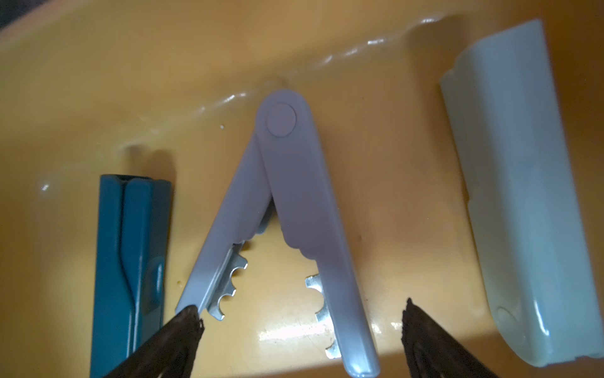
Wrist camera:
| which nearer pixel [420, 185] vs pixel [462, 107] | pixel [462, 107] |
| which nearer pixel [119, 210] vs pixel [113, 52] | pixel [113, 52] |
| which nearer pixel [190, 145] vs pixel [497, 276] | pixel [497, 276] |
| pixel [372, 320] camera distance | 13.2 cm |
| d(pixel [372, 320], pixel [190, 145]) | 16.2 cm |
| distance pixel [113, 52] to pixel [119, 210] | 8.4 cm |
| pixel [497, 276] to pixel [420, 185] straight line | 5.5 cm |
